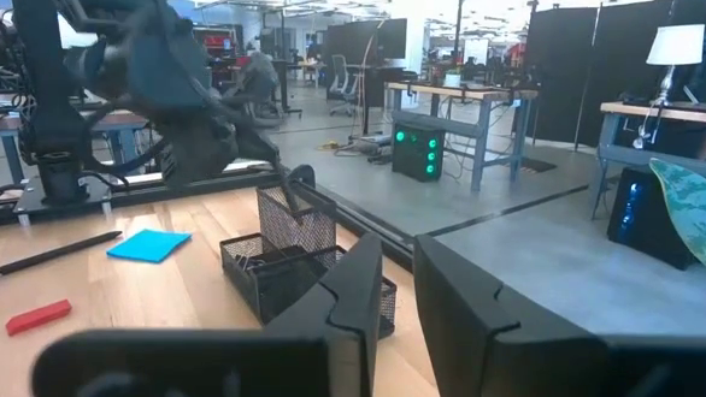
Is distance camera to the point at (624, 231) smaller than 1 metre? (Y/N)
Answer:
N
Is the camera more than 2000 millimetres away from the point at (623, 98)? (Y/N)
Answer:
Y
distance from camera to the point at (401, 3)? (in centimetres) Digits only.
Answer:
414.7
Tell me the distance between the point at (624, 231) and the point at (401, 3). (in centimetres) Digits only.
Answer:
309.4
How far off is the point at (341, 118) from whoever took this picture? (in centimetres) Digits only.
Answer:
491.9
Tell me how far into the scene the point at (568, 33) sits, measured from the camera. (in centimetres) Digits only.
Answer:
441.1
